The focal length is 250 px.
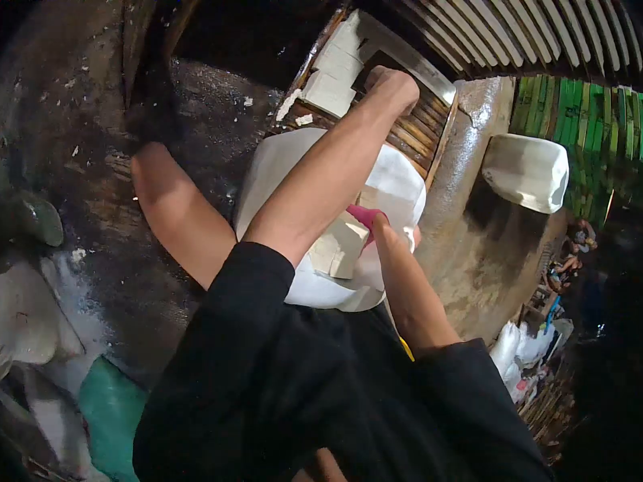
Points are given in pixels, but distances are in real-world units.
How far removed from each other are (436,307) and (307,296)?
0.173 metres

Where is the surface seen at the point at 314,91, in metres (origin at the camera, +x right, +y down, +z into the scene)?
(-0.022, -0.388, 0.557)

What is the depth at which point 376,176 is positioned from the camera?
1.147 feet

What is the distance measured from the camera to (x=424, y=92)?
2.331 feet

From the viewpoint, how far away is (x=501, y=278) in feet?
4.933

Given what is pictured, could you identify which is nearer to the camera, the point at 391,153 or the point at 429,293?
the point at 429,293

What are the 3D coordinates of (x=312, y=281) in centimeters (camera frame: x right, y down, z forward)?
(-1.2, 5.6, 33.6)

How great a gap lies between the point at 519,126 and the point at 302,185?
4.751ft

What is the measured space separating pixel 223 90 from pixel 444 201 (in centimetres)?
88.4

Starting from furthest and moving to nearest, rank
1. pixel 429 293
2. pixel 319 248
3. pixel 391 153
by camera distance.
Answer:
pixel 319 248 → pixel 391 153 → pixel 429 293

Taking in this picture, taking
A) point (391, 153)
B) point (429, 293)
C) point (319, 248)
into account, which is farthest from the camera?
point (319, 248)

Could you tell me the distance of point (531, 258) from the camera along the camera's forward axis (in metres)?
1.707

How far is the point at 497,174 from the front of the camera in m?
0.892

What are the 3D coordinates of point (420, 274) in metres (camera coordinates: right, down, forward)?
(0.135, 0.046, 0.316)

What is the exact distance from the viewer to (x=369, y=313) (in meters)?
0.431

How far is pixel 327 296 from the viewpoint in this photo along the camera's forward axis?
349 millimetres

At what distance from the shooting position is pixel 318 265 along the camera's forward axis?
56.1 cm

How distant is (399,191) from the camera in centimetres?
36.4

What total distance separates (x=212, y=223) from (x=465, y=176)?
0.983m

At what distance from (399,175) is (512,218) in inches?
60.22

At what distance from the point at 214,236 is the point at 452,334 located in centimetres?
41.3

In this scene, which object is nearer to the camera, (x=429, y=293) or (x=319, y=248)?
(x=429, y=293)
